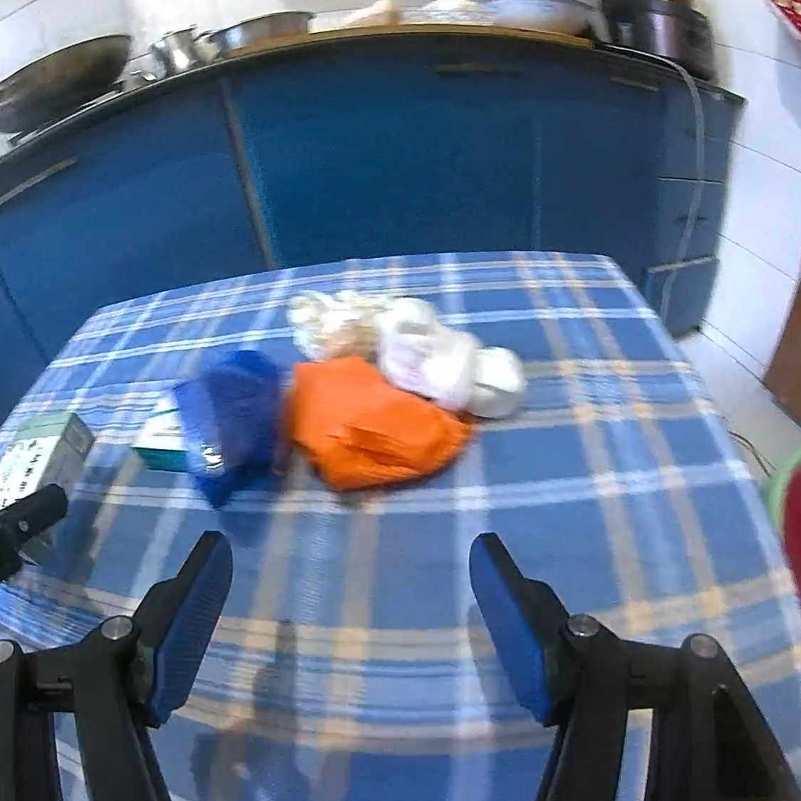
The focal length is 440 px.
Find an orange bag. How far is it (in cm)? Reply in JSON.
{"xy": [365, 432], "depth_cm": 19.1}
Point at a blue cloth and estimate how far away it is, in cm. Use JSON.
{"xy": [353, 732], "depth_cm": 12.8}
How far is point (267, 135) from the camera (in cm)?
47.4
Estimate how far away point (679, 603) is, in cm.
13.2
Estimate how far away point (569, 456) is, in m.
0.199
